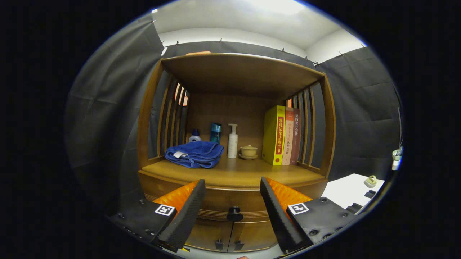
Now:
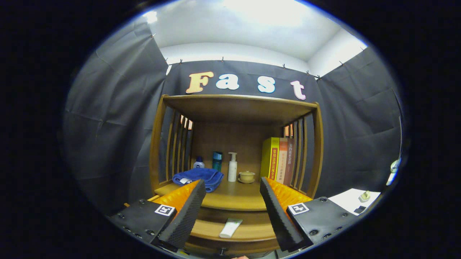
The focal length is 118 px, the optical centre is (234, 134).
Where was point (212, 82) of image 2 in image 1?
hidden
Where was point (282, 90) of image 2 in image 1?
hidden
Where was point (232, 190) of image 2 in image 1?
[233, 167]
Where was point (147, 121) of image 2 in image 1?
[139, 101]
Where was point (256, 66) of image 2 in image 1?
[255, 48]
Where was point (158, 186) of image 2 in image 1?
[147, 162]
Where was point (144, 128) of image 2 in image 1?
[136, 107]
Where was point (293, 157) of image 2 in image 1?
[300, 130]
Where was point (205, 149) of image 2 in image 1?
[202, 121]
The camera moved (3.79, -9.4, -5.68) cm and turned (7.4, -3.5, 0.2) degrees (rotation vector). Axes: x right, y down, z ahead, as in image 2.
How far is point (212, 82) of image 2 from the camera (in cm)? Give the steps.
Match in image 1: hidden, so can't triangulate
Estimated depth ~ 107.4 cm
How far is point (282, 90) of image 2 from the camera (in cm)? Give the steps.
Match in image 1: hidden, so can't triangulate
Estimated depth ~ 108.3 cm
